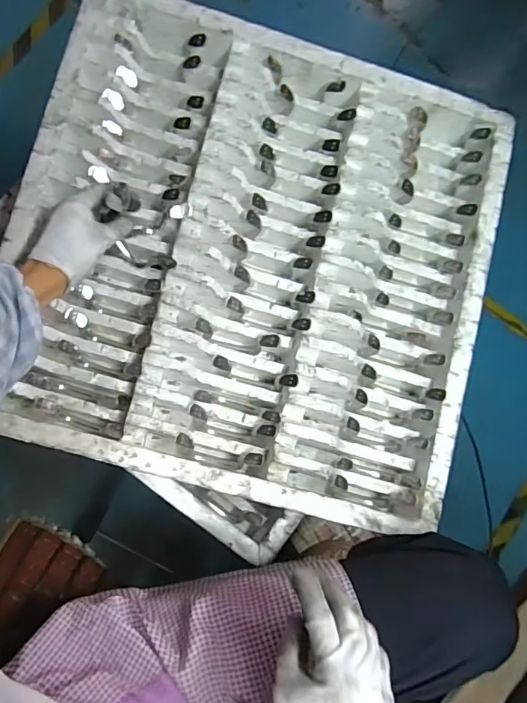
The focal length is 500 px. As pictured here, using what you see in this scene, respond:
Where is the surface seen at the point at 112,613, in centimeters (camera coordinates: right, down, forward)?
(-14.7, 25.6, 44.7)

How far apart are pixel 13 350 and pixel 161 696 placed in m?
0.335

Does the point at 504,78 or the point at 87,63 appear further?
the point at 504,78

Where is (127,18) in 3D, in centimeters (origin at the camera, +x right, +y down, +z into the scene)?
(-16.6, -39.1, 62.6)

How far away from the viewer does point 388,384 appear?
2.113 ft

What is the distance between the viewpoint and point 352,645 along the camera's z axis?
0.329 meters

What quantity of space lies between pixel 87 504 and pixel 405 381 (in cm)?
87.3

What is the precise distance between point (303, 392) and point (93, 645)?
0.337m

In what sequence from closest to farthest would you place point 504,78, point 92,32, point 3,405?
point 3,405, point 92,32, point 504,78

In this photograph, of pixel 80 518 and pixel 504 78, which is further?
pixel 504 78

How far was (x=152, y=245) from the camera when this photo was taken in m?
0.596

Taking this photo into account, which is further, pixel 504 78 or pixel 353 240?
pixel 504 78

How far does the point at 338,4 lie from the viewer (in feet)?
5.570

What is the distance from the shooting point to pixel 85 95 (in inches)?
22.97

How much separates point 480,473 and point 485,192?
100.4 cm

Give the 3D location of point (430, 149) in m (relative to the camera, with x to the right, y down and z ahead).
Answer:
(0.214, -0.257, 0.713)

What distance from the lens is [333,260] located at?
61.1 centimetres

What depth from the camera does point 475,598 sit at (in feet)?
1.410

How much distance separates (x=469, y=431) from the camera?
4.853 ft

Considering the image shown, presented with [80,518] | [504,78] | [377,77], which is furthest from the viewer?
[504,78]

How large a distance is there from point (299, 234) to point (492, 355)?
106.3 centimetres

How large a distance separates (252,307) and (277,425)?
0.473 feet

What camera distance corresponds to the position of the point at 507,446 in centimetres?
145.0
